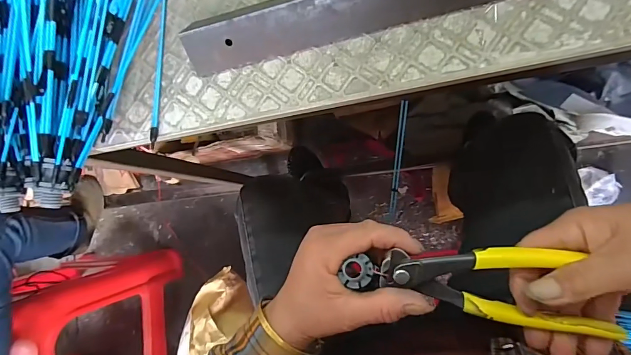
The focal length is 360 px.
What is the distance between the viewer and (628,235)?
20.5cm

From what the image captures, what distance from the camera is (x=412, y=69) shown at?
10.57 inches

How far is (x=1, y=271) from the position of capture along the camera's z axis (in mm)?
686

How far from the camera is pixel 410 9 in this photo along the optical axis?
26.7 centimetres

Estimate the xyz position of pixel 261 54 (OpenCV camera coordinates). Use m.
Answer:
(-0.044, -0.099, 0.297)

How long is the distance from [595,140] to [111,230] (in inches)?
54.58

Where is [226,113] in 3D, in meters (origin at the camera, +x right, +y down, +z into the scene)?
(-0.073, -0.053, 0.303)

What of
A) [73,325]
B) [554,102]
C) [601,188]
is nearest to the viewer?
[554,102]

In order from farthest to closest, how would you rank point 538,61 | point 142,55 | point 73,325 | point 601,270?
point 73,325
point 142,55
point 538,61
point 601,270

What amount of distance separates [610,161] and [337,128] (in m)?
0.698

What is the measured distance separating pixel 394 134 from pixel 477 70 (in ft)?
2.494

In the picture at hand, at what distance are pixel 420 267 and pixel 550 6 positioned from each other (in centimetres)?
19.9

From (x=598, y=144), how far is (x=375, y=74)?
0.775 metres

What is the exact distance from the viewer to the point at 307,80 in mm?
289

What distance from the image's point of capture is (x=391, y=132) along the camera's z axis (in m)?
1.008

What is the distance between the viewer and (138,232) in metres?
1.223

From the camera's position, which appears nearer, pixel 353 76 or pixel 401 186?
pixel 353 76

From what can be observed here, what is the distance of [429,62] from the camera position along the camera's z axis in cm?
26.6

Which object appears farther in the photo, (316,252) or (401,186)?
(401,186)

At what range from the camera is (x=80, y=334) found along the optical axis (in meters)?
1.202

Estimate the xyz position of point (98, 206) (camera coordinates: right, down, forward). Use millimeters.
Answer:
(-628, 84, 1066)

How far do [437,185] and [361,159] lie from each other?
0.747ft
